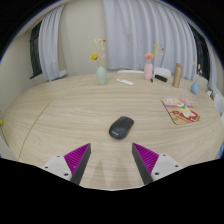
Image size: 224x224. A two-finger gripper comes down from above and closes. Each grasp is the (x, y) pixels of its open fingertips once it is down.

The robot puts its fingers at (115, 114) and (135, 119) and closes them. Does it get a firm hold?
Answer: No

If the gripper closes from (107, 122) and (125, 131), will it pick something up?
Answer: No

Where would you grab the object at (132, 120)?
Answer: [[108, 129], [133, 128]]

